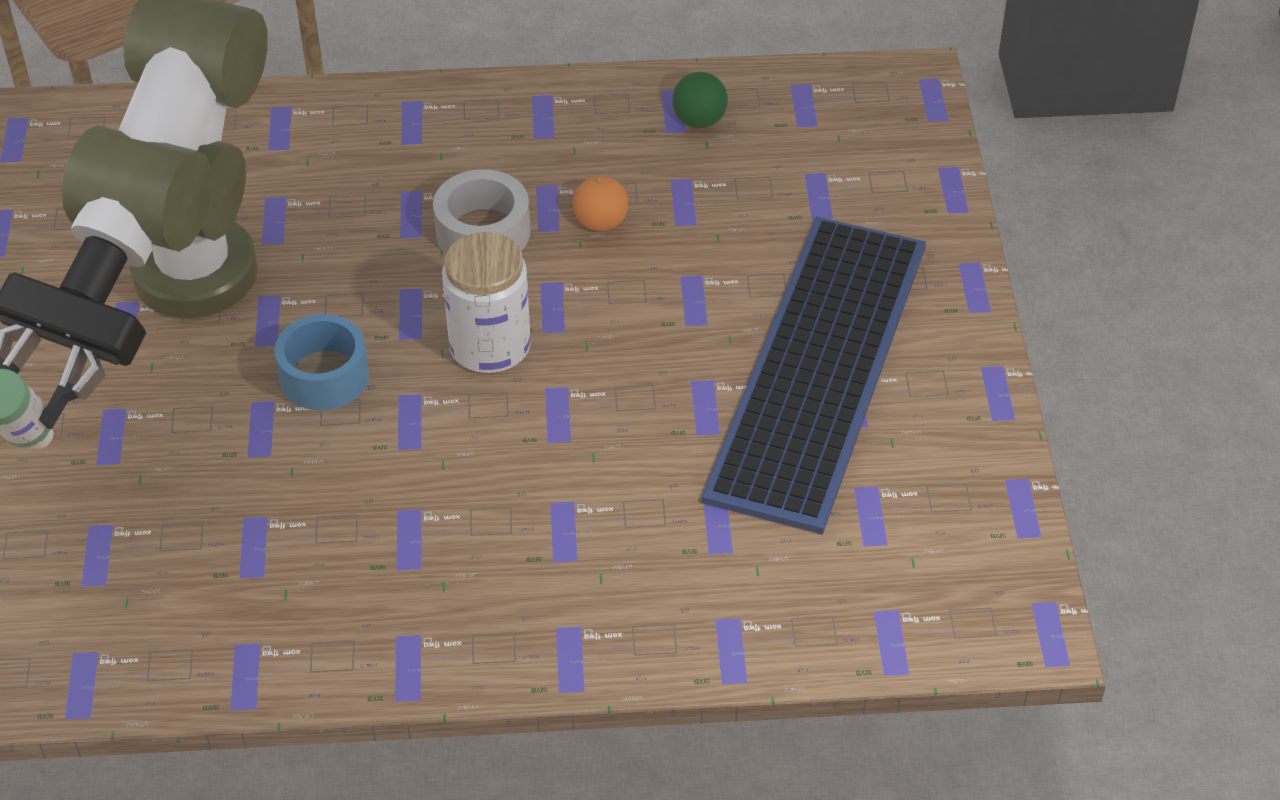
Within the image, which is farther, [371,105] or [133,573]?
[371,105]

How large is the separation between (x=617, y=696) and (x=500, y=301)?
0.450 metres

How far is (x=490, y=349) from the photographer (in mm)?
2426

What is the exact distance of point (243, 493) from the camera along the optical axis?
2.353 m

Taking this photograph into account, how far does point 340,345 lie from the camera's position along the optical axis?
8.111ft

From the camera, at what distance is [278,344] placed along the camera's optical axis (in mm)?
2426

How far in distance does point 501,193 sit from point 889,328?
475 mm

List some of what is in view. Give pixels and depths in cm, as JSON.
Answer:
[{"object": "ball", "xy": [700, 99], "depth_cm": 266.9}, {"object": "bottle", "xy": [21, 413], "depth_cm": 220.3}]

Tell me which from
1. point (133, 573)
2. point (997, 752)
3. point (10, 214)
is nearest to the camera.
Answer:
point (133, 573)

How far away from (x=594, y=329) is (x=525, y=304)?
4.51 inches

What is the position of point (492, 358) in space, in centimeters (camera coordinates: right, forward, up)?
(-15.9, 243.8, 4.5)

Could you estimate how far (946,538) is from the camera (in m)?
2.312

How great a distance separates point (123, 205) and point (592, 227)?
0.553 m

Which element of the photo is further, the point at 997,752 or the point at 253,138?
the point at 997,752

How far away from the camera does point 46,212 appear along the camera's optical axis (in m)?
2.628

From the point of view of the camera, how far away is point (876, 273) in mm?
2535

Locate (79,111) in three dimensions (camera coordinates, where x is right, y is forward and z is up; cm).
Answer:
(-67.8, 274.2, 34.9)

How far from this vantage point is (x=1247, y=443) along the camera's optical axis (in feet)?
11.447
